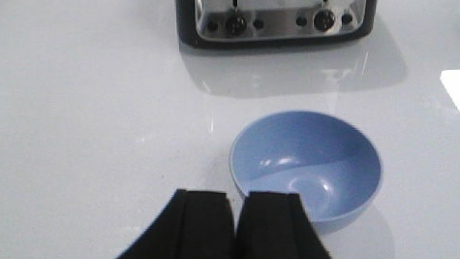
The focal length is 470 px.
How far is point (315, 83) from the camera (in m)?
0.591
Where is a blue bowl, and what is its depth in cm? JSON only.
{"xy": [311, 154], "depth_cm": 47.9}
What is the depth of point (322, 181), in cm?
46.6
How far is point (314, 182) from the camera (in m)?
0.466
